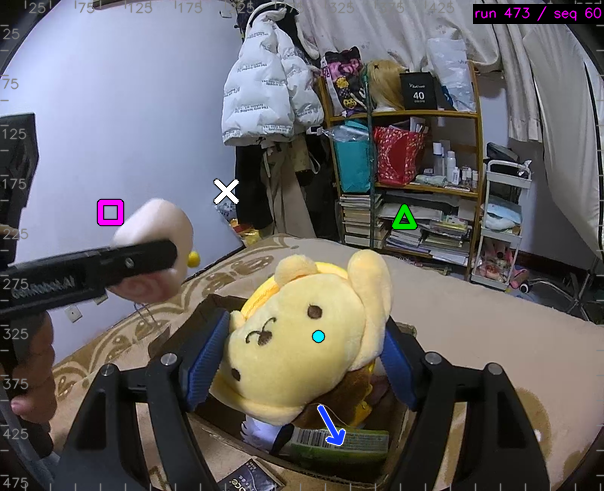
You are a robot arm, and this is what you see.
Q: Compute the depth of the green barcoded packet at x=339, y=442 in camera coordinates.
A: 12.8cm
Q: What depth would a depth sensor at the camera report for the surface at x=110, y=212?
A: 85.5cm
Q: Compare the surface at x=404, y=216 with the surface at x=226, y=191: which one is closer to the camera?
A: The surface at x=404, y=216
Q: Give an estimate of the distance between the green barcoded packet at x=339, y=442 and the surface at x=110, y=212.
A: 125.9cm
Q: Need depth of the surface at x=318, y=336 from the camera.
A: 8.8cm
